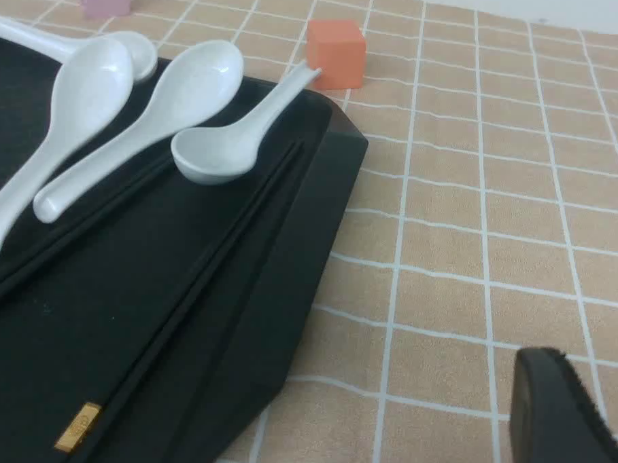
Input: From the camera's point of view, which is nearer: the surface at column 371, row 451 or the surface at column 199, row 253?
Output: the surface at column 371, row 451
Input: Can you tell how far the tray seen at column 315, row 195 is from the camera? Measure in inches.
Output: 12.1 in
Input: How far away does the surface at column 206, row 359 sit from the point where this was shot? Measure in inches.
Output: 10.6 in
Input: camera to the surface at column 161, row 182 longer than camera to the surface at column 482, row 39?
Output: nope
Input: what depth is the surface at column 570, row 239 at
Measure in inches.
Output: 13.4 in
Input: the depth at the surface at column 96, row 233? Measure in inches.
Output: 12.7 in
